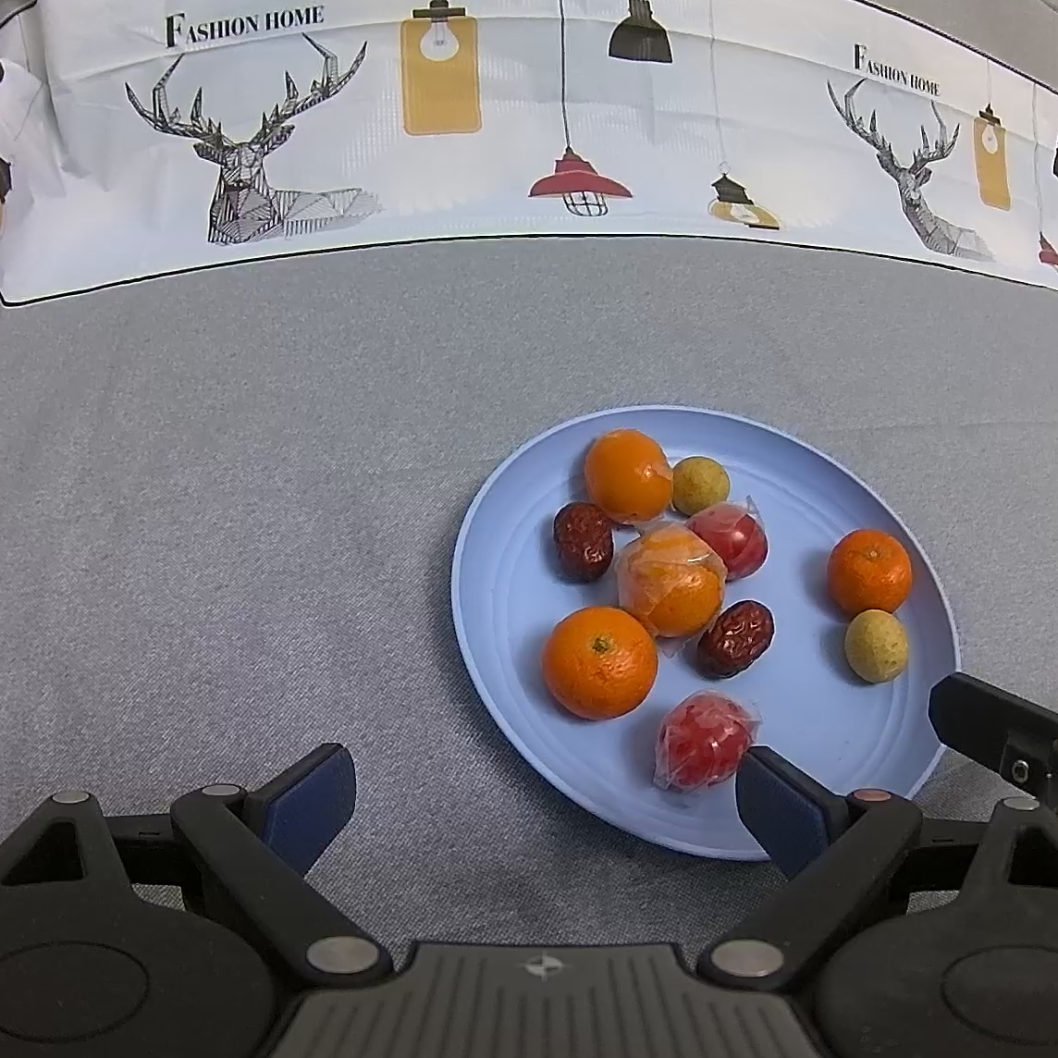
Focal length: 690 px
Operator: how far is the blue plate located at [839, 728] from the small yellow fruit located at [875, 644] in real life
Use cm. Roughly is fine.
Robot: They're about 3cm apart.
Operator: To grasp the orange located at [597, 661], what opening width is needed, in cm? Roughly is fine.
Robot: That'd be about 4cm.
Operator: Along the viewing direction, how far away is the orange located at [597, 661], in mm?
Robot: 217mm or so.
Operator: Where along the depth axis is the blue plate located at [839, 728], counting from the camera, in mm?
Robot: That's 242mm.
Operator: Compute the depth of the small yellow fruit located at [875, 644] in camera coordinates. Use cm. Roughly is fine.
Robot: 24cm from the camera.
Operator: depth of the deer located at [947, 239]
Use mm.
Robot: About 550mm.
